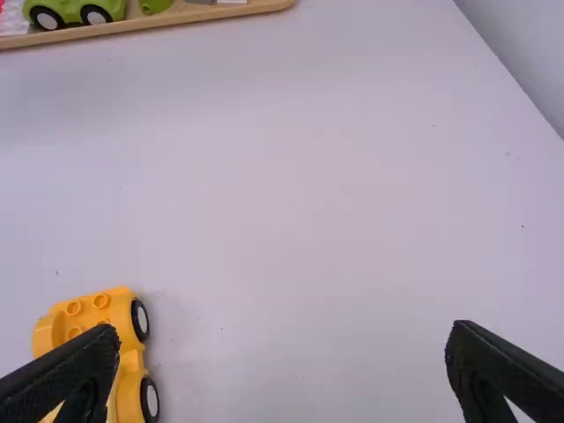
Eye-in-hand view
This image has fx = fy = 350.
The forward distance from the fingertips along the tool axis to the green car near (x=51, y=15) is 0.32 metres.
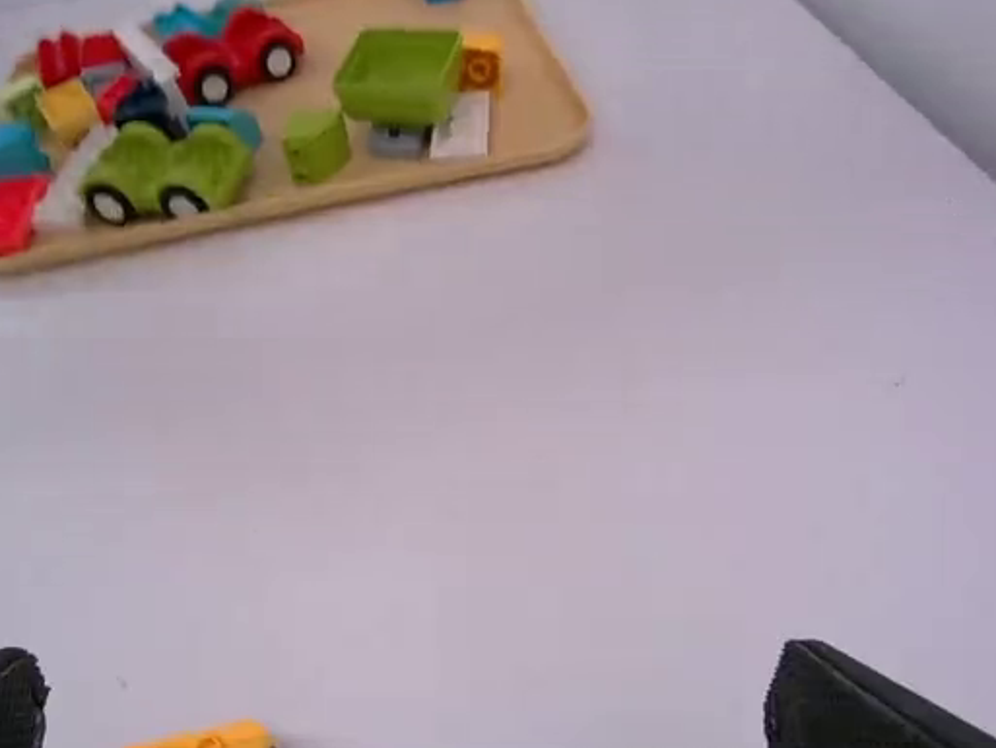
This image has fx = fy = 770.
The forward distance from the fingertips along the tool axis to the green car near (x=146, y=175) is 0.37 metres.
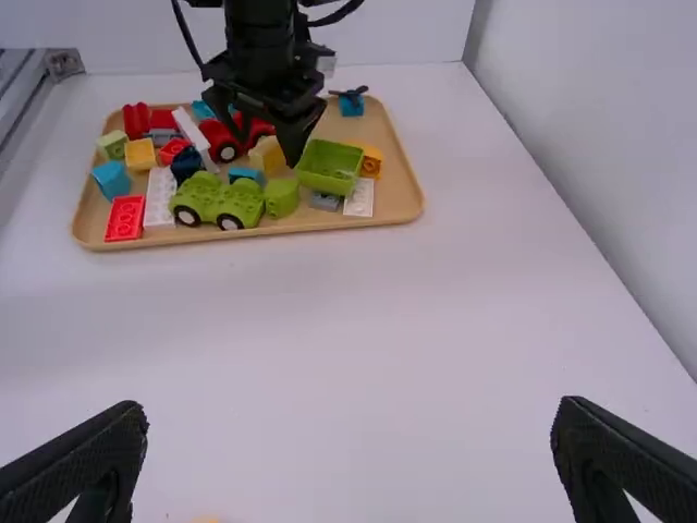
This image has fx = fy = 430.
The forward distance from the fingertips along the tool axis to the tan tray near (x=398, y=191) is 0.43 metres.
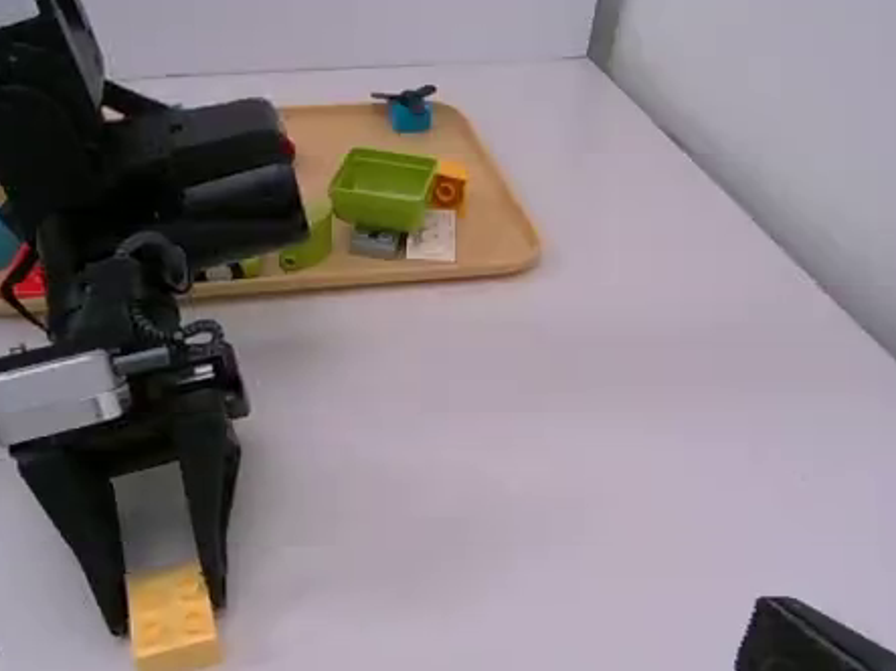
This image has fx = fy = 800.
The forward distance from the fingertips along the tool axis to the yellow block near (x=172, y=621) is 0.16 metres.
